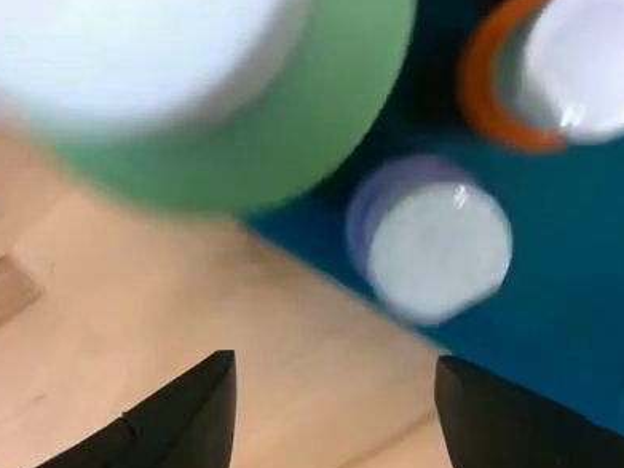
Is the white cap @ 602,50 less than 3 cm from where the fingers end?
no

